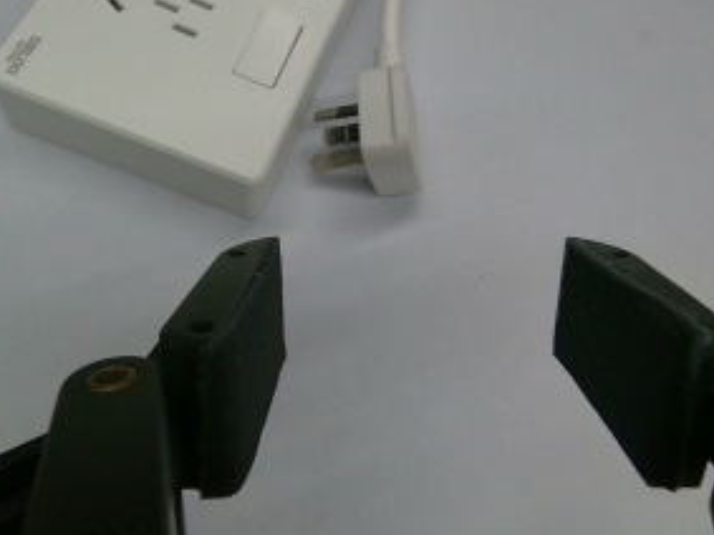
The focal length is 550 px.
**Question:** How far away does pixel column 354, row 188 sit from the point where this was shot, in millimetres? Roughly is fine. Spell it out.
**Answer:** two hundred one millimetres

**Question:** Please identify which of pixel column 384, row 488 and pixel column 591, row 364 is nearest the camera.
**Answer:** pixel column 591, row 364

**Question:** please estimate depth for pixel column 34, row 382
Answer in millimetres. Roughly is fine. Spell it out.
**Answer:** one hundred sixty millimetres

